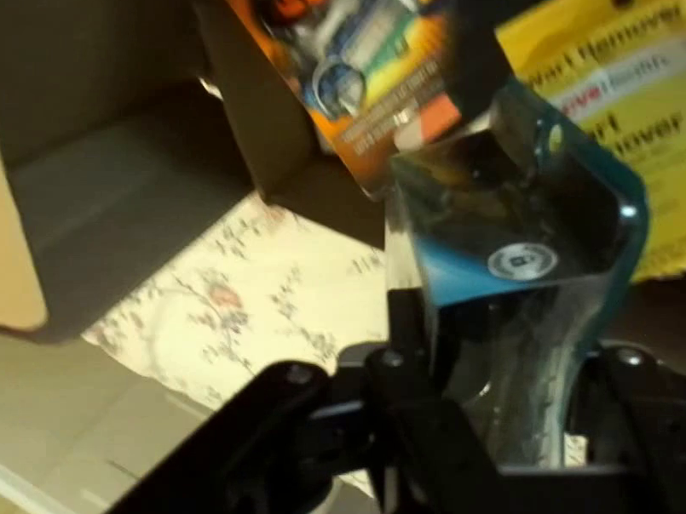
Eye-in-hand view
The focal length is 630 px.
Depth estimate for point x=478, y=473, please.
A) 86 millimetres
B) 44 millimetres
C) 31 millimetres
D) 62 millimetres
A)
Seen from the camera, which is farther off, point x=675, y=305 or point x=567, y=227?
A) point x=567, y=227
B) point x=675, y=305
B)
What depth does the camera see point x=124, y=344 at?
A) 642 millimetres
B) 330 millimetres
A)
